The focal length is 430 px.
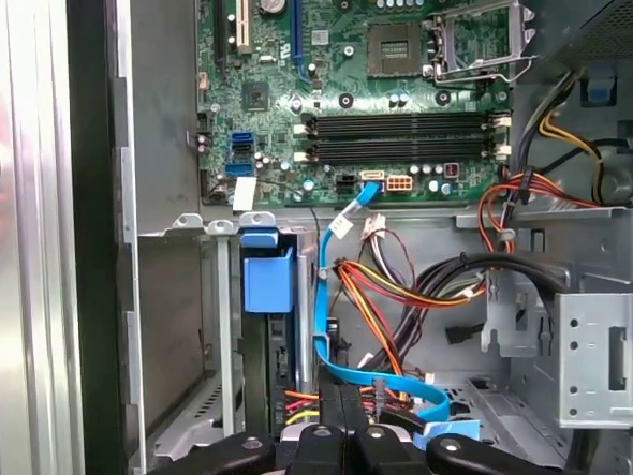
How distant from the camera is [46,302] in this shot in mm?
379

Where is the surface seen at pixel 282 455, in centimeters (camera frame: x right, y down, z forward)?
(-0.9, 5.7, 10.9)

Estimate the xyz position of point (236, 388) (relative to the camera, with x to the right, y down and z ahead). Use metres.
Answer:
(-0.040, 0.076, 0.212)

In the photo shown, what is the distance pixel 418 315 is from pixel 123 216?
198 mm

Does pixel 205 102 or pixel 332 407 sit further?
pixel 205 102

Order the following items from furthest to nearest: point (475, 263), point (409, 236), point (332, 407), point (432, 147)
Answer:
point (409, 236) > point (432, 147) > point (475, 263) > point (332, 407)

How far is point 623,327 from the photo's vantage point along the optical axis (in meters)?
0.187

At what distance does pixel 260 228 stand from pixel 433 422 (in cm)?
11.2

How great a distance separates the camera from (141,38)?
262 mm

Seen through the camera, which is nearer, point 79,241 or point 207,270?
point 79,241

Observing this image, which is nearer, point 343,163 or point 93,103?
point 93,103

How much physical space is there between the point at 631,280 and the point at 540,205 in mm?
110

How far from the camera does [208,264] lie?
0.363m

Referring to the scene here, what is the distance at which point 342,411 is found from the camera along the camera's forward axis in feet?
0.450

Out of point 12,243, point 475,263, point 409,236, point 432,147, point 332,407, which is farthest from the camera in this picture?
point 12,243

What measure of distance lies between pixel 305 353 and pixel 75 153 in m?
0.143

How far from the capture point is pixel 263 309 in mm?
203

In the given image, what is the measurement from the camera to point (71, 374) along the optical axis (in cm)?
38.0

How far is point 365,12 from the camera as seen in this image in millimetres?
333

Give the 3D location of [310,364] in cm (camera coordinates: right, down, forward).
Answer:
(-0.3, 6.4, 21.5)

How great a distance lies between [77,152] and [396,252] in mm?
240

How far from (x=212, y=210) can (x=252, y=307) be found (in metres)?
0.171

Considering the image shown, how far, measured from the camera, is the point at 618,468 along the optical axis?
0.202 meters
